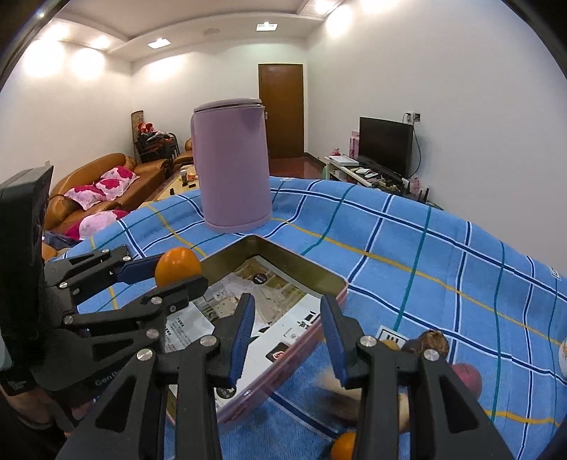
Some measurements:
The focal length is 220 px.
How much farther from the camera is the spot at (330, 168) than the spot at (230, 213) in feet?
6.7
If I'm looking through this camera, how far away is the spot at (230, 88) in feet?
10.7
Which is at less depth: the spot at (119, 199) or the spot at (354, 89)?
spot at (119, 199)
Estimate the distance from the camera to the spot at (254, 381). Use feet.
0.4
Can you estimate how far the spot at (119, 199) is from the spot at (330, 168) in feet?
7.8
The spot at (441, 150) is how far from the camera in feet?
3.8
